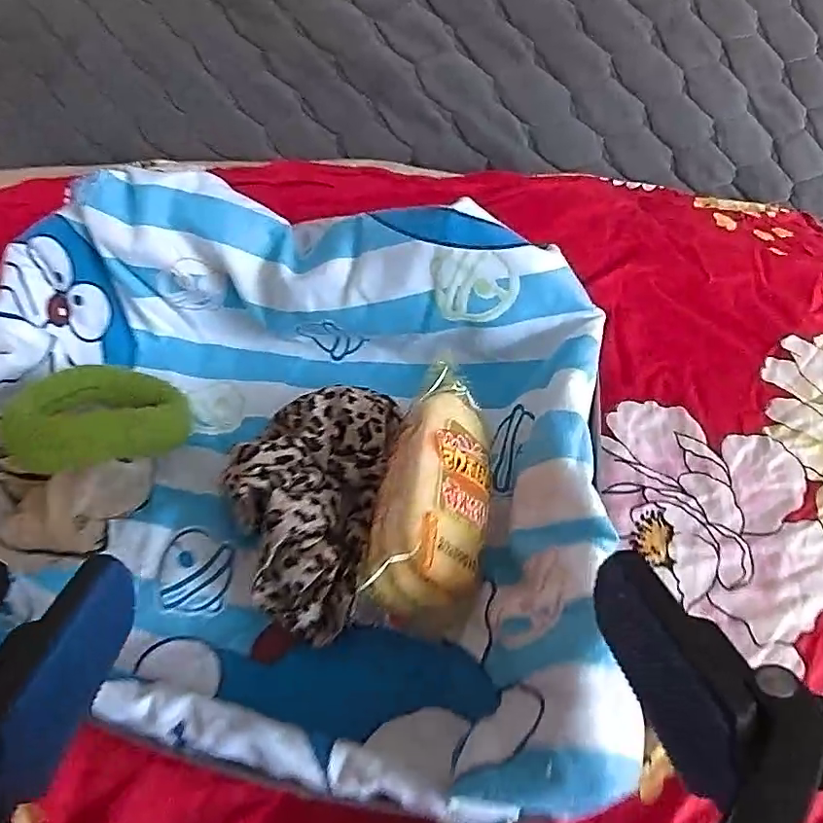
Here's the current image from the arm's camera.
<question>If the leopard scrunchie is nudged a bit to the right in the camera view, does the horizontal gap between it and the wrapped yellow bun shrink?</question>
<answer>Yes</answer>
<question>From the camera's view, which side of the leopard scrunchie should I push, left or right, to slide it toward the wrapped yellow bun?</question>
<answer>Left</answer>
